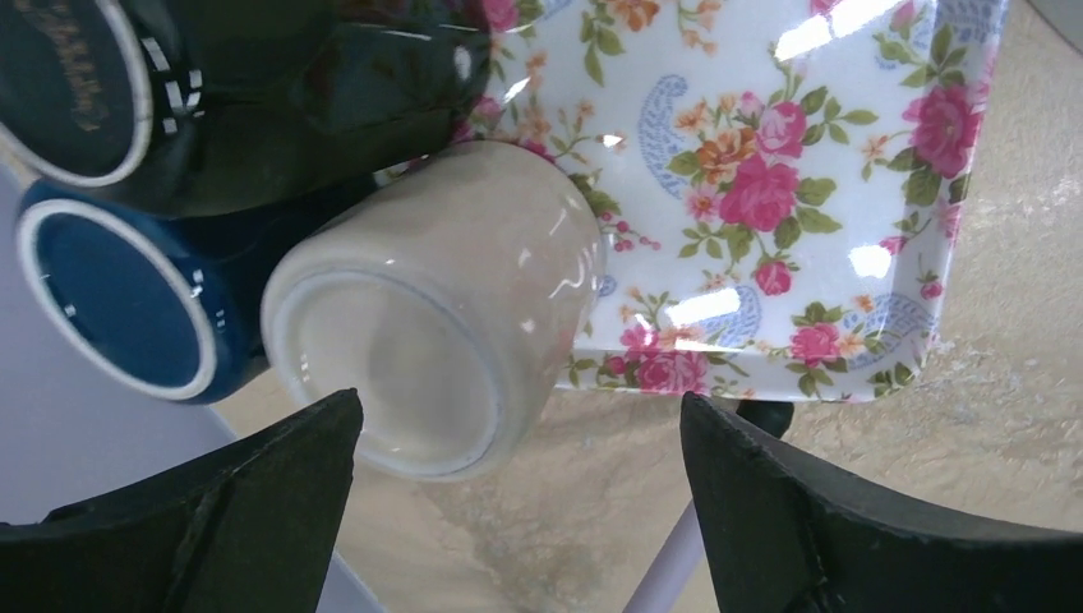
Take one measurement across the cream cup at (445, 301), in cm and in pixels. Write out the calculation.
Actual span ≈ 7.2 cm
Edge pixels: (341, 215), (550, 388)
Span in the image = √((550 − 341)² + (388 − 215)²) = 271 px
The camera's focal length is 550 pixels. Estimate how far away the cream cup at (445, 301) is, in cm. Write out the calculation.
Distance = focal length × actual span ÷ span in the image = 550 × 7.2 ÷ 271 = 14.6 cm
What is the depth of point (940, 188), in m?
0.157
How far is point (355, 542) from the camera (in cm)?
35.9
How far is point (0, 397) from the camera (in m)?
0.300
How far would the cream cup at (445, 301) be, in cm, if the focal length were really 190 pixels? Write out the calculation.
Distance = focal length × actual span ÷ span in the image = 190 × 7.2 ÷ 271 = 5.0 cm
